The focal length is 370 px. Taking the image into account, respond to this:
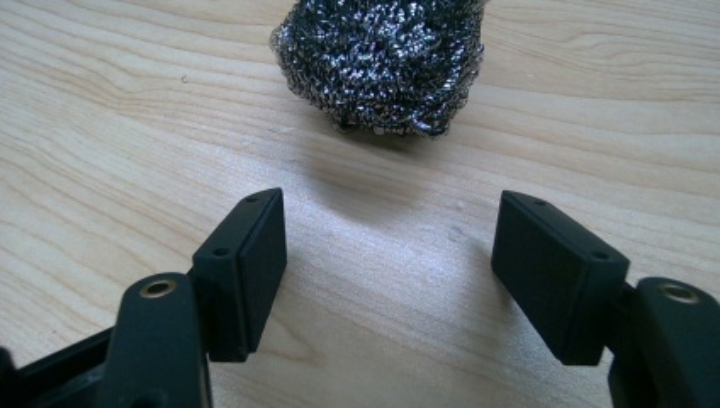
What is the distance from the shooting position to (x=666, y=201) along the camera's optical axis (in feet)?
0.387

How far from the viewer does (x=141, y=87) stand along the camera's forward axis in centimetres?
14.1

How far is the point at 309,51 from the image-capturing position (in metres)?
0.079

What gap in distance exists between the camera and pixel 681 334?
53 mm

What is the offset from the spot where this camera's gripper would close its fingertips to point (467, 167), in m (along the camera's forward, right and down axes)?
(0.011, 0.027, -0.019)

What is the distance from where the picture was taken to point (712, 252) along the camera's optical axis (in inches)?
4.32

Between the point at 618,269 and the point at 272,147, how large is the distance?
103mm

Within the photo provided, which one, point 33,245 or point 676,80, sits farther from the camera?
point 676,80

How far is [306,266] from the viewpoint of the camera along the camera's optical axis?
0.107 m

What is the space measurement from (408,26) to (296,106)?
0.070 meters

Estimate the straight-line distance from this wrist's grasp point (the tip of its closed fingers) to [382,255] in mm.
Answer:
10

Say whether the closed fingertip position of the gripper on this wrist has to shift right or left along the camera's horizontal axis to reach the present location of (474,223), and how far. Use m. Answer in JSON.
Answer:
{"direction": "right", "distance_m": 0.027}

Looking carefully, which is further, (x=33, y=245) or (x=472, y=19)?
(x=33, y=245)

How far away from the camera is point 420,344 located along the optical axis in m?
0.097

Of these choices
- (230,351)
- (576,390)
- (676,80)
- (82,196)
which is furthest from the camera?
(676,80)

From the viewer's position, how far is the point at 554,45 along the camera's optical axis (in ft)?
0.503

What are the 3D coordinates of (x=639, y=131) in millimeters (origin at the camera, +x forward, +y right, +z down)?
(132, 101, -26)

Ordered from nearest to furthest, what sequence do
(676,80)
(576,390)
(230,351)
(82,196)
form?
1. (230,351)
2. (576,390)
3. (82,196)
4. (676,80)

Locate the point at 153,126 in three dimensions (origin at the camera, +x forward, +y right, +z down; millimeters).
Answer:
(131, -73, -27)

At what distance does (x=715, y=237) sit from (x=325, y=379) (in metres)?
0.124

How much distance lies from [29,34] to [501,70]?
19.7 cm

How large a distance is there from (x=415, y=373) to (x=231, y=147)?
0.092 meters

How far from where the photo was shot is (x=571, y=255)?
67mm

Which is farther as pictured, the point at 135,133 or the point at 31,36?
the point at 31,36

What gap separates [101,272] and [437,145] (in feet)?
0.365

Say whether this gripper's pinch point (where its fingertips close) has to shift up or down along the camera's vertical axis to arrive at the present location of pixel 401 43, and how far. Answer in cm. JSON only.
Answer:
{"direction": "up", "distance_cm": 3.9}

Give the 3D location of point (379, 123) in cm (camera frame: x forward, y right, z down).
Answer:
(8.6, 0.5, -1.9)
